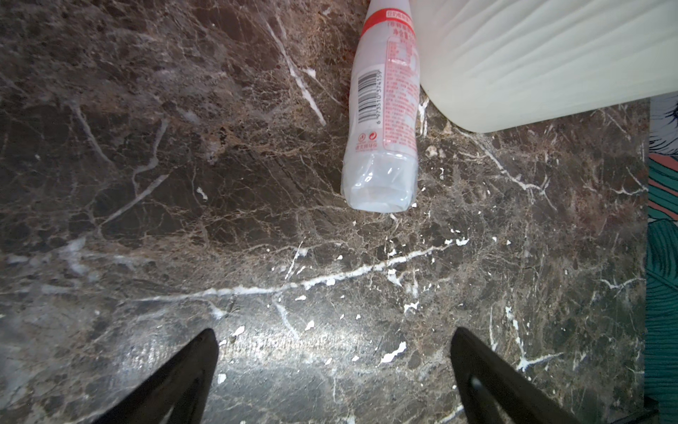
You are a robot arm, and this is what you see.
**Question:** What's the camera's distance to the white red-labelled plastic bottle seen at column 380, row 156? [mm]
**Answer:** 157 mm

**Question:** How far to the left or right of where the gripper is pointing is the white red-labelled plastic bottle? [mm]
**Answer:** right by 31 mm

**Question:** The barcode within 400 mm of the fingers' ends?
**Answer:** yes

